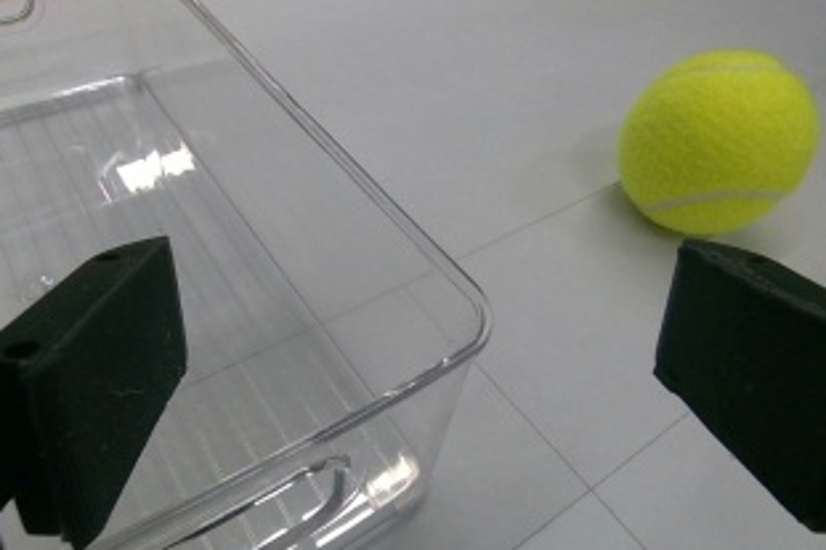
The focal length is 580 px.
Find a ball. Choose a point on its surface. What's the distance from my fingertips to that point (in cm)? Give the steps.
Where the fingertips would meet: at (410, 294), depth ≈ 10.8 cm
Ball: at (718, 142), depth ≈ 19.3 cm
Forward = object depth - fingertip depth = 19.3 - 10.8 = 8.5 cm
Right of the fingertips ≈ 10.8 cm
Down from the fingertips ≈ -5.5 cm
Total distance = √(forward² + right² + down²) = √(8.5² + 10.8² + (-5.5)²) = 14.8 cm
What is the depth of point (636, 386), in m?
0.19
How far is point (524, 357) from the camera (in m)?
0.19
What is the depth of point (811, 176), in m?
0.27
